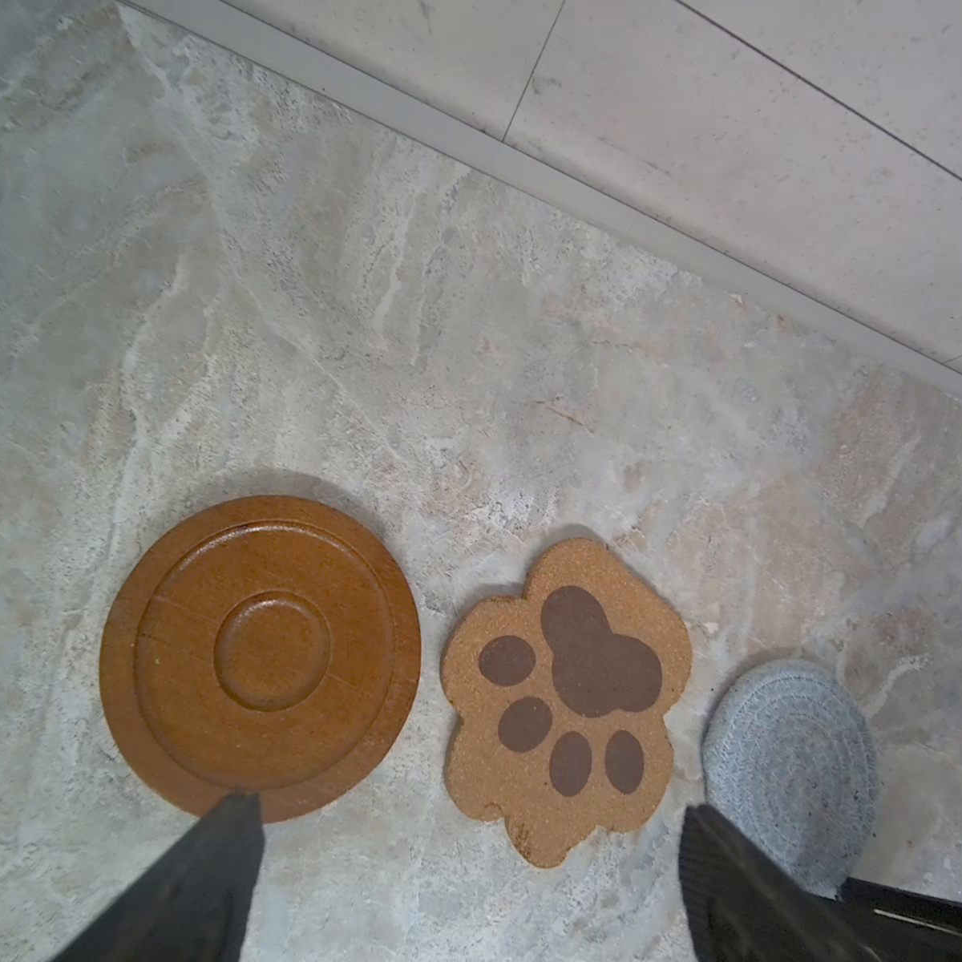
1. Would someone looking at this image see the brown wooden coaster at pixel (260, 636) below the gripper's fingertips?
no
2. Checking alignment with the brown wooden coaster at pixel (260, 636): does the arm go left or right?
left
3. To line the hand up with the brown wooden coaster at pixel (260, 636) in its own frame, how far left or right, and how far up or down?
8.1 cm left, 4.3 cm down
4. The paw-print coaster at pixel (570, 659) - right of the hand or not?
yes
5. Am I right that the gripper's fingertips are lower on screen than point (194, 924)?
no
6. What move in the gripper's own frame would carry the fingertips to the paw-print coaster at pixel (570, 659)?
4.0 cm right, 7.7 cm down, 12.0 cm forward
